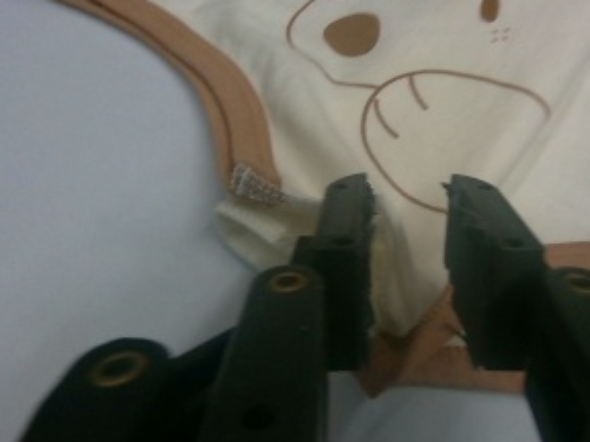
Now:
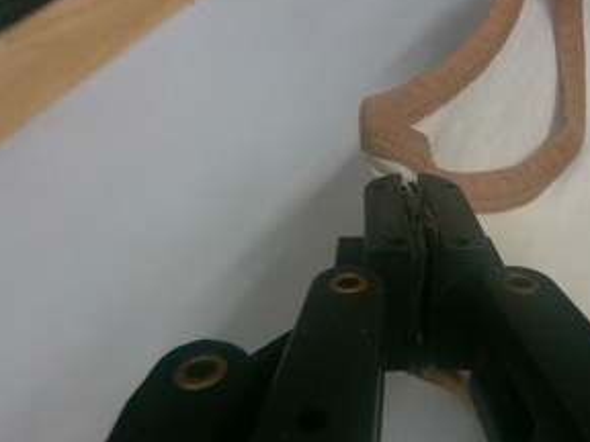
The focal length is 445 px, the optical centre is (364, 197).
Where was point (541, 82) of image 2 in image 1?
out of view
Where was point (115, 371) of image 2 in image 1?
out of view
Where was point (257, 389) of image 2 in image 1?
on the gripper
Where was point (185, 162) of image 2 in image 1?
out of view
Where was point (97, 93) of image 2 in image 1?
out of view
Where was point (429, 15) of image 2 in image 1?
out of view
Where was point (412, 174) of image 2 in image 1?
moved
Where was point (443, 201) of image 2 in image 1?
on the gripper
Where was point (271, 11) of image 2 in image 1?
out of view
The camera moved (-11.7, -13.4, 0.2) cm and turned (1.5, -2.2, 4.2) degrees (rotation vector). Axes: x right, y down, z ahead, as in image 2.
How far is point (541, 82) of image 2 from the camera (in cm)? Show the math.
Match in image 1: out of view, so can't triangulate
Estimated depth ≈ 17.8 cm
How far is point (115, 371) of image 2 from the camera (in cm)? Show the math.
Match in image 1: out of view, so can't triangulate
Estimated depth ≈ 16.7 cm
